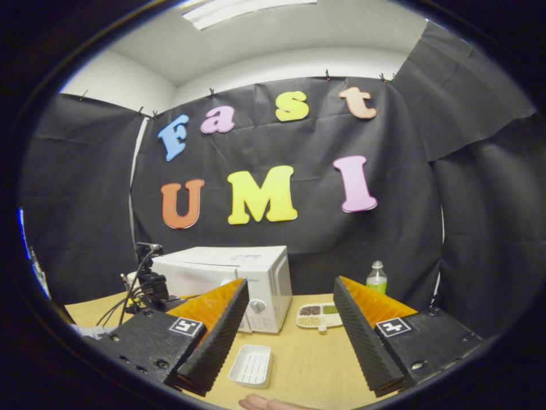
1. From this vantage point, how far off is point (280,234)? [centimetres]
Around 76.4 centimetres.
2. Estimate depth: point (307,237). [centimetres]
Around 72.8 centimetres.
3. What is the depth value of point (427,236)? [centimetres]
Around 56.1 centimetres.
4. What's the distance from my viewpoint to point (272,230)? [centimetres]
Around 77.6 centimetres.
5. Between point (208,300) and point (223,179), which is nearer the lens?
Point (208,300).
